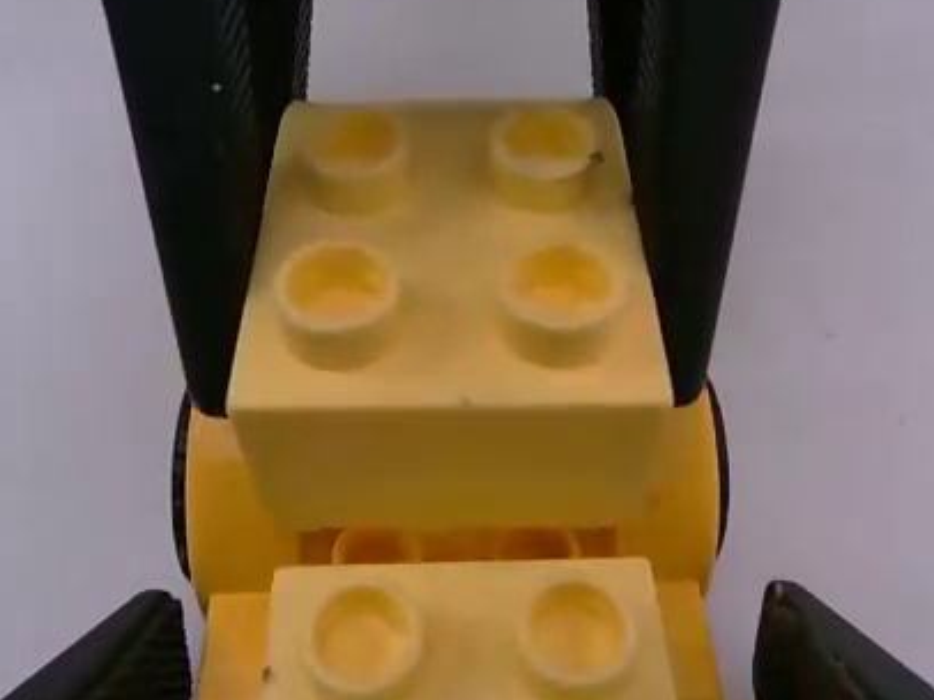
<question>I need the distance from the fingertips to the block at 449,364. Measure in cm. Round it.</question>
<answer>4</answer>
